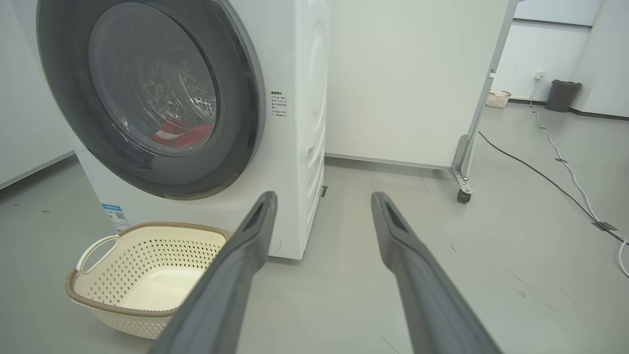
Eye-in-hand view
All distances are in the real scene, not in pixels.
The distance from pixel 579,173 to pixel 230,52 is 161 cm.
The camera sees pixel 579,173 at a depth of 111 cm.
Pixel 334,147 and pixel 528,103 sit about 260 cm from each other.
The straight-line distance between pixel 203,262 and pixel 103,160 is 33 cm.
The distance from the camera to pixel 334,147 comes out to 110 cm.
Pixel 230,52 lies at roughly 39 cm from the camera.
The camera is separated from pixel 203,262 by 62 cm.
